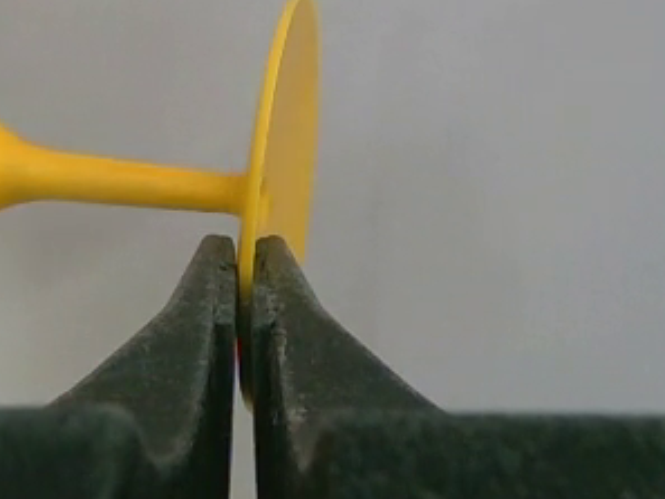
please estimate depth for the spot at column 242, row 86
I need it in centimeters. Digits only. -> 29.9
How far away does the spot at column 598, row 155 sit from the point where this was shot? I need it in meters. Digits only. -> 0.264
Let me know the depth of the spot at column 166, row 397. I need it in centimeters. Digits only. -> 8.2
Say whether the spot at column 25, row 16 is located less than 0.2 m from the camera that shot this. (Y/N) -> N
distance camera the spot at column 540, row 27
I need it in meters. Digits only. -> 0.259
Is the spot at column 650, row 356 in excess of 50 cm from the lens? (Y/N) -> N
